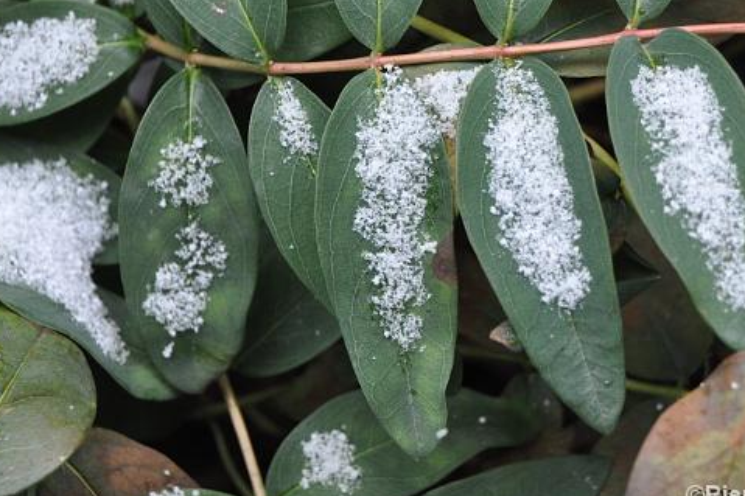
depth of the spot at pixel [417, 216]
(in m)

Approximately 0.213 m.

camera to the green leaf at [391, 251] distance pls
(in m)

Approximately 0.213 m.

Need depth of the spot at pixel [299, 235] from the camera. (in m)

Approximately 0.215 m.

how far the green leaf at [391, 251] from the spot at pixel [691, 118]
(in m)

Approximately 0.043 m.

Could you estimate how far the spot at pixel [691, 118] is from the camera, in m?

Approximately 0.209 m.

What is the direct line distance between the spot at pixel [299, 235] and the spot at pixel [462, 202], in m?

Approximately 0.023 m.

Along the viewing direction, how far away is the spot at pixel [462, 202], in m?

Approximately 0.208 m.

